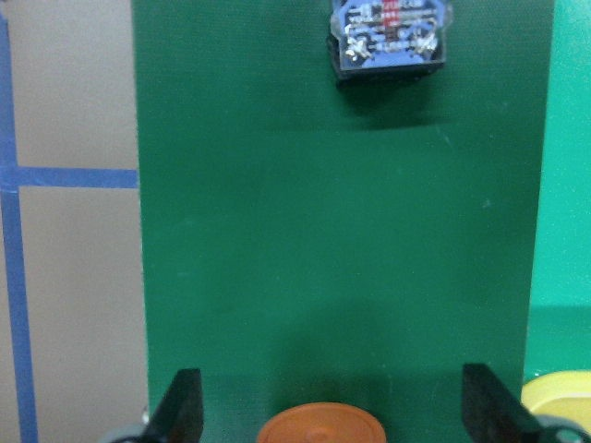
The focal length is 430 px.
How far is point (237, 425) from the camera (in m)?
0.17
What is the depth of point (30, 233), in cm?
22.8
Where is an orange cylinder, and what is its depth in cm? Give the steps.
Position in the image: (318, 426)
Endpoints: (266, 422), (379, 422)
Apparent size = 379 - 266 = 113 px
Actual size ≈ 4.4 cm
Depth = focal length · actual size / apparent size = 430 · 4.4 / 113 = 16.7 cm
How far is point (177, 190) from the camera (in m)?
0.16
